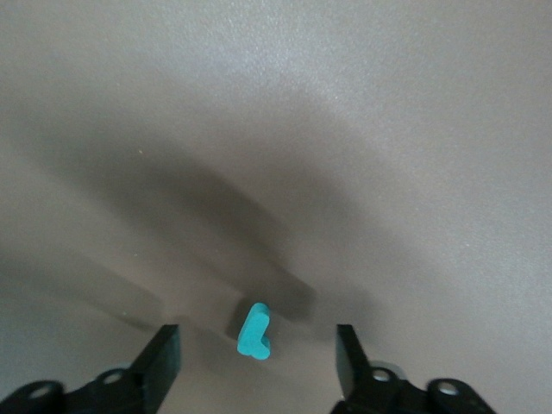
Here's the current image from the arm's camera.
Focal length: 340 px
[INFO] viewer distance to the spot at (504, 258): 16.3 cm
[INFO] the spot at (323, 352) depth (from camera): 17.4 cm
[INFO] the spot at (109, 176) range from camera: 13.9 cm
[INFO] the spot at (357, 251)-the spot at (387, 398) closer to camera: the spot at (387, 398)
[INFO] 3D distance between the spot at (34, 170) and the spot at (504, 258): 21.7 cm
